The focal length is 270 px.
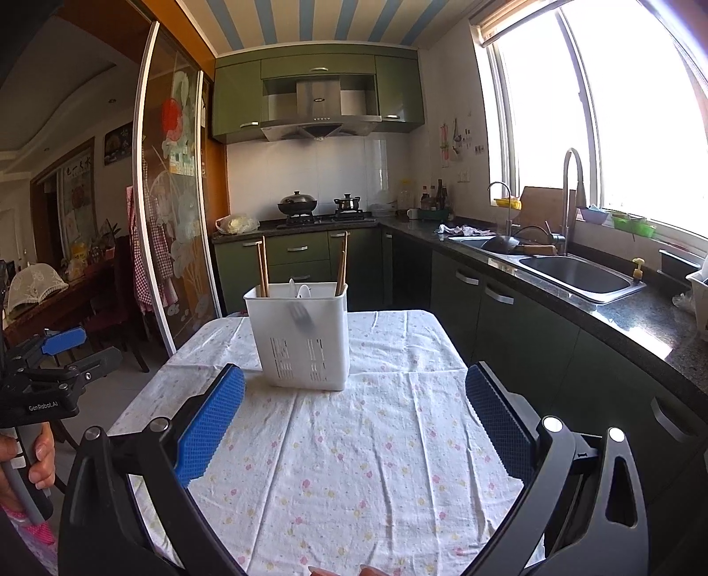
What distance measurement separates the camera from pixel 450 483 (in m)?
0.232

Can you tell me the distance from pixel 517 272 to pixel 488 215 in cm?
105.0

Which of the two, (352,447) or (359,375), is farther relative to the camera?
(359,375)

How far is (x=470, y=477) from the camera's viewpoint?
0.233 meters

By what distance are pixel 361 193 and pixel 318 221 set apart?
0.646 metres

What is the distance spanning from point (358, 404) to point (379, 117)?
6.800 feet

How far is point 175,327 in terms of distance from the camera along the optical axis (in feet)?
4.050

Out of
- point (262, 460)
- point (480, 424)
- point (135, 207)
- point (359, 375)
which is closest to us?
point (262, 460)

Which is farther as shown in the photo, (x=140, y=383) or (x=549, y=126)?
(x=140, y=383)

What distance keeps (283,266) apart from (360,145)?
4.444 ft

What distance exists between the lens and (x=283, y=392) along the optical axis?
40.3 cm

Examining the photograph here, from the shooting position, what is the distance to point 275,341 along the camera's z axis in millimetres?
383

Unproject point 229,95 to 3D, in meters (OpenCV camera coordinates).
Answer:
(-0.987, -1.601, 1.619)

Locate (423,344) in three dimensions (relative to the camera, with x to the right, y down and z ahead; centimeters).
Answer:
(14.2, 10.2, 52.1)

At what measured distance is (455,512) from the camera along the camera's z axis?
195 millimetres

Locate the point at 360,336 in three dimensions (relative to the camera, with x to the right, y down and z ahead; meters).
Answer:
(0.019, 0.092, 0.572)

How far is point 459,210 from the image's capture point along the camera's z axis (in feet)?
6.047

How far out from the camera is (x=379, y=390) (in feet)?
1.313

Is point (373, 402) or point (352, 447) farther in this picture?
point (373, 402)

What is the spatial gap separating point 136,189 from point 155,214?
215 mm

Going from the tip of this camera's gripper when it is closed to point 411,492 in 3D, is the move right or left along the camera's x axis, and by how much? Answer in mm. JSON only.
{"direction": "right", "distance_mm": 63}

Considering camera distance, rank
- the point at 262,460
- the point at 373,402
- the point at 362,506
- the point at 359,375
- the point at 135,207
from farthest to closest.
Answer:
the point at 135,207, the point at 359,375, the point at 373,402, the point at 262,460, the point at 362,506

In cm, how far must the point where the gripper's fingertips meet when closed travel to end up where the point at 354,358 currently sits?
37.0

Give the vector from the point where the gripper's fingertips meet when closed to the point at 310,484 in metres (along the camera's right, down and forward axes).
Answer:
(-0.047, 0.177, 0.118)

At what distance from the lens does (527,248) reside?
0.838 metres

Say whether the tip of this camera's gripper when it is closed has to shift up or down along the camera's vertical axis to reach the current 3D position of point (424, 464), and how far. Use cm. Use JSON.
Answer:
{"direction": "down", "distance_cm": 16.3}

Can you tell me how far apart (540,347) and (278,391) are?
1.957 feet
